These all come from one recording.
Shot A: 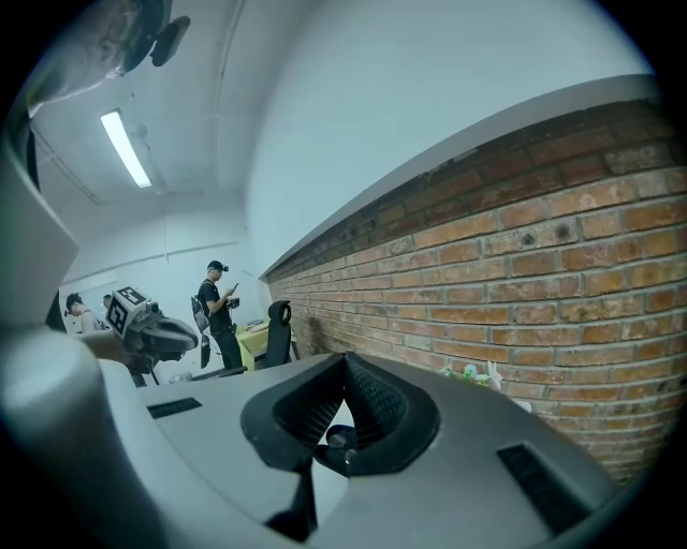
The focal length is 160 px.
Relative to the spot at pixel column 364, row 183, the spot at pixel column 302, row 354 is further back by 1416 millimeters.
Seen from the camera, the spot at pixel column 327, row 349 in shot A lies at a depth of 1166 millimeters.
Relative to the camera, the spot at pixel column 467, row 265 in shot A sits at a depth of 373 millimeters.
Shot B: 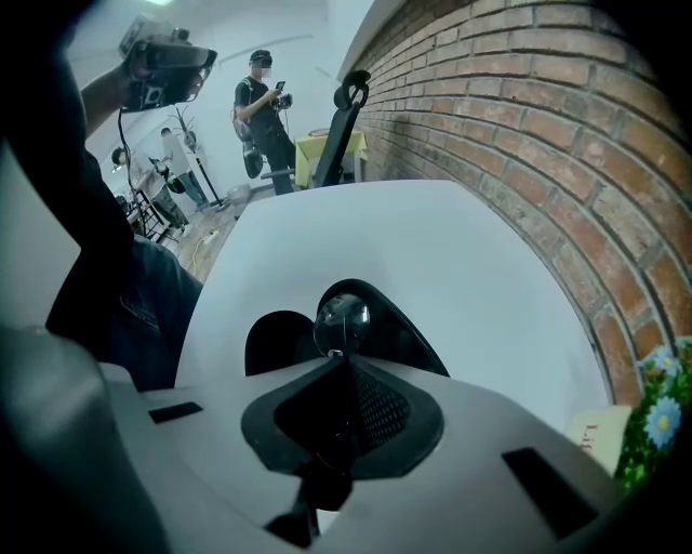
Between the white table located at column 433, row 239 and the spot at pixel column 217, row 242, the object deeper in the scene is the spot at pixel column 217, row 242.
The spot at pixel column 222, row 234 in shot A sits 2395 millimeters from the camera.
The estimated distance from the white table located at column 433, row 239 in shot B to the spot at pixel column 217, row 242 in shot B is 2098 millimeters.
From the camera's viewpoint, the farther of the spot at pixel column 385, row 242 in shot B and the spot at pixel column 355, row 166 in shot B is the spot at pixel column 355, row 166 in shot B.
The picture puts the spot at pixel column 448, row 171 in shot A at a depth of 349 millimeters.
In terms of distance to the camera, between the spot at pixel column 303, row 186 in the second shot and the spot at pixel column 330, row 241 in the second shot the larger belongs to the spot at pixel column 303, row 186 in the second shot.
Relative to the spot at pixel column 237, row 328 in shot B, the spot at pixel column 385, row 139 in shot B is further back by 666 millimeters.
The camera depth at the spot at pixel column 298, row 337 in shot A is 1761 millimeters.
